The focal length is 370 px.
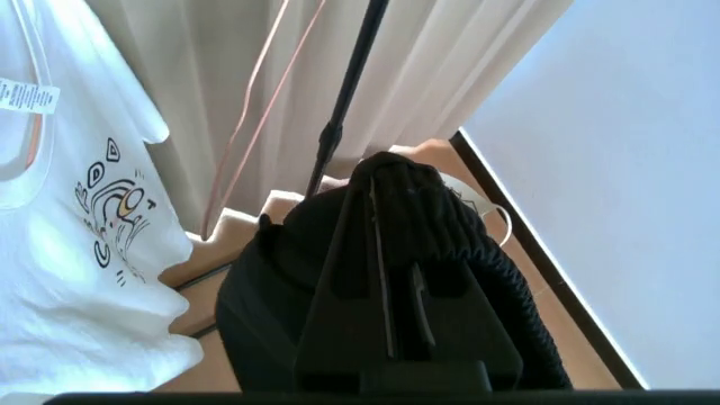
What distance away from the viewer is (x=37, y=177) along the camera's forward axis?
0.315 meters

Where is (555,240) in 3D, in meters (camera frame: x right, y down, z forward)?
(0.813, 0.152, 1.488)

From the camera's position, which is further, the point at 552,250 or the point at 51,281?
the point at 552,250

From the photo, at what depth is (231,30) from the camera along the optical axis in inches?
24.12

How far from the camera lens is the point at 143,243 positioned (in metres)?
0.697

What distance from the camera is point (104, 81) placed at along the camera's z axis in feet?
1.566

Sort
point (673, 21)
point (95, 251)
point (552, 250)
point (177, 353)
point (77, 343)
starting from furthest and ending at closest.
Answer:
point (552, 250) → point (673, 21) → point (177, 353) → point (95, 251) → point (77, 343)

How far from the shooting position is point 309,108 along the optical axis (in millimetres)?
965

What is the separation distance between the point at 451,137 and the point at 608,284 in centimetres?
87.8

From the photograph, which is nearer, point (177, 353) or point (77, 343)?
point (77, 343)

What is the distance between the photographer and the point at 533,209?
1523 millimetres

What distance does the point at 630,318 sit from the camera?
1.335 meters

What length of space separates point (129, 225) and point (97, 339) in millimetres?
302

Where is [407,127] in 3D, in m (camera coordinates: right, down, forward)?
(0.205, -0.295, 1.445)

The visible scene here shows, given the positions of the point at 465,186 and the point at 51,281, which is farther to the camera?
the point at 465,186

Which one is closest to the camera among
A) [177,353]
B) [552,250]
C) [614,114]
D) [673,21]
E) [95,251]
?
[95,251]

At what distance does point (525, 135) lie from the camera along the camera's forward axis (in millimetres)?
1423

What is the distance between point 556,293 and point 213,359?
1.370 metres

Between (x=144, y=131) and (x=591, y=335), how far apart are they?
171.4cm

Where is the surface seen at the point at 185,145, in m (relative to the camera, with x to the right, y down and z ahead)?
(-0.354, -0.119, 0.765)

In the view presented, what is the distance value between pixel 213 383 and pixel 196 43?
971 millimetres

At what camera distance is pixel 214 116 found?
828mm

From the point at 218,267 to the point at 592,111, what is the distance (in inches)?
52.72
